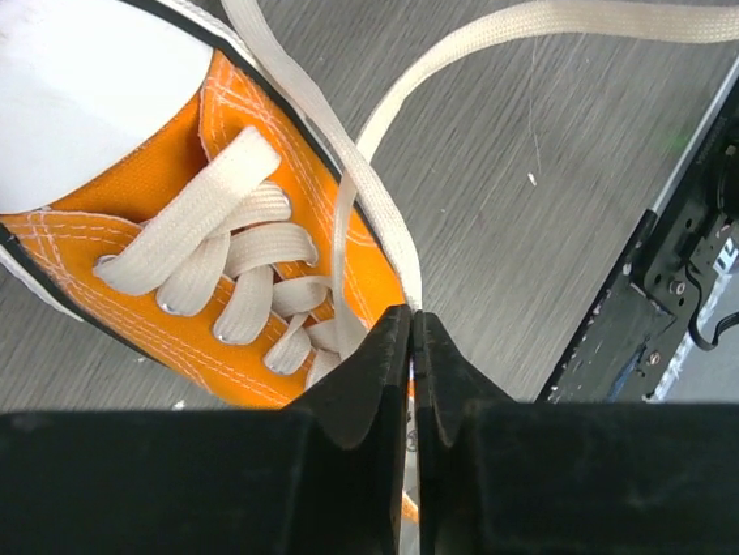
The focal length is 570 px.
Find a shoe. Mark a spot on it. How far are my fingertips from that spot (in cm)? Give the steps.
Where the fingertips would meet: pixel (405, 313), depth ≈ 14.9 cm
Shoe: pixel (115, 156), depth ≈ 13.5 cm
Ahead = object depth - fingertip depth = 13.5 - 14.9 = -1.4 cm
Right of the fingertips ≈ -7.0 cm
Down from the fingertips ≈ -3.9 cm
Straight-line distance = √(ahead² + right² + down²) = √((-1.4)² + (-7.0)² + (-3.9)²) = 8.1 cm
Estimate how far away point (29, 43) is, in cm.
12.2
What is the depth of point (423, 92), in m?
0.226
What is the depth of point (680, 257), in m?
0.359
